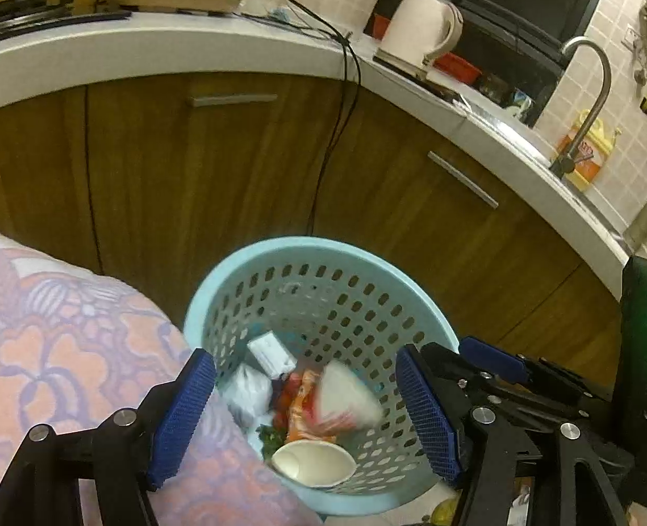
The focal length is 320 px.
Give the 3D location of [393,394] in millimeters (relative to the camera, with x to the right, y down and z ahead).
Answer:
(88, 161, 366)

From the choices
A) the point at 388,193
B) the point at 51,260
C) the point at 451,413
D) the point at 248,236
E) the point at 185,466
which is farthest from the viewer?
the point at 248,236

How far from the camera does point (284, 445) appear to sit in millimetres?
305

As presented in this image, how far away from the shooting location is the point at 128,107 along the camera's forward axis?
0.869 feet

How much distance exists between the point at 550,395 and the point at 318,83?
20.23 inches

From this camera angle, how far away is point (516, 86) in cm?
78.5

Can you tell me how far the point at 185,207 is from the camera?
17.88 inches

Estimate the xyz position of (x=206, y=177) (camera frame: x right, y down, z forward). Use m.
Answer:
(-0.174, -0.129, 0.445)

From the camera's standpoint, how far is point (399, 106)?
489mm

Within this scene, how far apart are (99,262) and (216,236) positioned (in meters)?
0.23

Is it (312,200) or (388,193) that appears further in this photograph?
(312,200)

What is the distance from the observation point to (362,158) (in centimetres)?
57.9

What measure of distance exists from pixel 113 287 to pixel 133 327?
0.165 feet

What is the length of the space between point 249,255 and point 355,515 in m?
0.24

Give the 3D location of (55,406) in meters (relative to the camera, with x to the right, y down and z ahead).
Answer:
(-0.128, 0.068, 0.102)

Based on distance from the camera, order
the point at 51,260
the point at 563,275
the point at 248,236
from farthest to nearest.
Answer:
the point at 248,236
the point at 563,275
the point at 51,260

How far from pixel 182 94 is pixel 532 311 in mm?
625

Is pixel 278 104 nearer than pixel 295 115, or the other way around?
pixel 278 104

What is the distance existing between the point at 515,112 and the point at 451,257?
25.90 inches

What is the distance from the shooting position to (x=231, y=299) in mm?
297

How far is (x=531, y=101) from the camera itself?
0.76m

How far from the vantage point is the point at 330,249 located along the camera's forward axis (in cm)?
34.7
